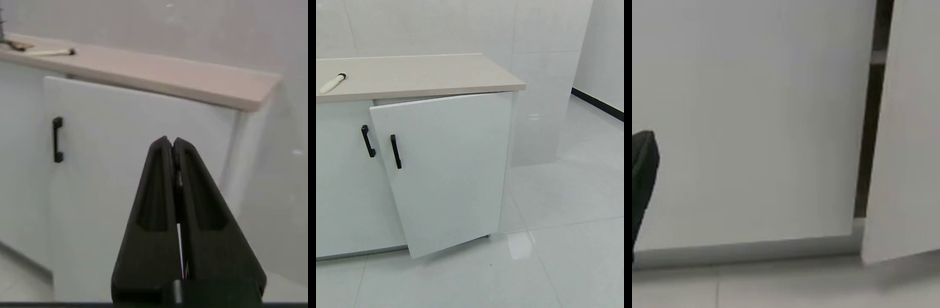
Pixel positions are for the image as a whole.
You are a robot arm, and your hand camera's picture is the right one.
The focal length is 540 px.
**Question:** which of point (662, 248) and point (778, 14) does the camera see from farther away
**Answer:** point (662, 248)

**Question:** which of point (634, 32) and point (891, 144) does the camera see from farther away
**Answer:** point (891, 144)

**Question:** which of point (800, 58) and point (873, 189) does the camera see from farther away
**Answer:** point (873, 189)

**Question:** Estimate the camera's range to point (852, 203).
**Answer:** around 76.2 centimeters

